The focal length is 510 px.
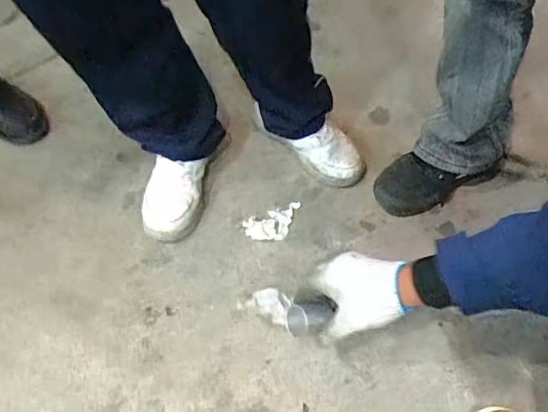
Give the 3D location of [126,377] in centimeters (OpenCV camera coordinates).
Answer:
(-19.9, 23.1, 70.4)

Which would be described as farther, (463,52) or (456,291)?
(463,52)

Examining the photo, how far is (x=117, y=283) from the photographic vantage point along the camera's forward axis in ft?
2.559

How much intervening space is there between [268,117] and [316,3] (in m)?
0.389

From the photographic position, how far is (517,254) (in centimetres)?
47.9

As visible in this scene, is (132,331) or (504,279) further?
(132,331)

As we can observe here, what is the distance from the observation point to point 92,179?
0.892 meters

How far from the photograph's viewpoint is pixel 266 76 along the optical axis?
2.594 feet

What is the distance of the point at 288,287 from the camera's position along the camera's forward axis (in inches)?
31.25

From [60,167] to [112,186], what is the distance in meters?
0.112

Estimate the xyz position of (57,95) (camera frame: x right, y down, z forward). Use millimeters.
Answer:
(-416, -213, 1010)

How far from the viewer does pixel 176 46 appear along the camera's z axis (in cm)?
78.8

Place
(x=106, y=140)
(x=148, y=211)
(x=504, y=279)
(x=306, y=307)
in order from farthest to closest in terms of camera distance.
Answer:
(x=106, y=140) → (x=148, y=211) → (x=306, y=307) → (x=504, y=279)

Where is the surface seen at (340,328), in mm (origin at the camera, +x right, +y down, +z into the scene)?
(76, 140, 579)

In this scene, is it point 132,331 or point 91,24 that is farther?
point 132,331

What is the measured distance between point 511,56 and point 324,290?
413 millimetres

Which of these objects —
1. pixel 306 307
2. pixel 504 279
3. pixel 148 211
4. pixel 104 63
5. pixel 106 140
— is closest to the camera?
pixel 504 279

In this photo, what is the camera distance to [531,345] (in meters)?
0.707

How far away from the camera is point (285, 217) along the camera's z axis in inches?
33.21

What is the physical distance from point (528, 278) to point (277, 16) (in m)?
0.438

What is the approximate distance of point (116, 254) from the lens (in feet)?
2.652

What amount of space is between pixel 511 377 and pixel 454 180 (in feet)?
1.033

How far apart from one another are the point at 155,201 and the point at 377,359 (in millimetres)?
405
